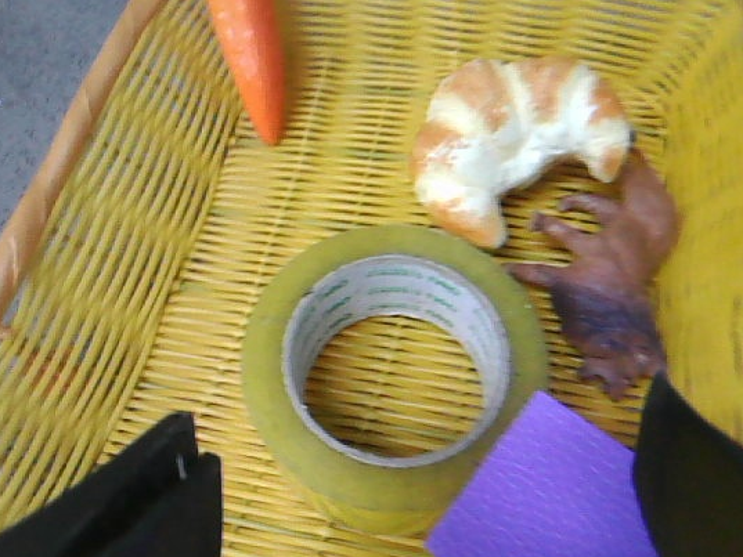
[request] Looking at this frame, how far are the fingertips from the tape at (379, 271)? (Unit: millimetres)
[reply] ~159 millimetres
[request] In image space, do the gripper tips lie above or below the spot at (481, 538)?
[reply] above
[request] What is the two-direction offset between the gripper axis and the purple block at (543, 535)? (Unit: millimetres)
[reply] 35 millimetres right, then 67 millimetres down
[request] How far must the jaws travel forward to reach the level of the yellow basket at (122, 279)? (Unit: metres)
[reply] ~0.178 metres
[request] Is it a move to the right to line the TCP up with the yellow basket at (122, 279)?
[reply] no
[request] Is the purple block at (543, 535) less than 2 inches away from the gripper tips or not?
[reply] no
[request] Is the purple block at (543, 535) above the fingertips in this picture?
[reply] no
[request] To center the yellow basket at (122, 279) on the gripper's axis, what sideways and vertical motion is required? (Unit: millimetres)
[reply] 128 millimetres left, then 37 millimetres down
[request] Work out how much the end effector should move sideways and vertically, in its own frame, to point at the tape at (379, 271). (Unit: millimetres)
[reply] 16 millimetres left, then 25 millimetres down
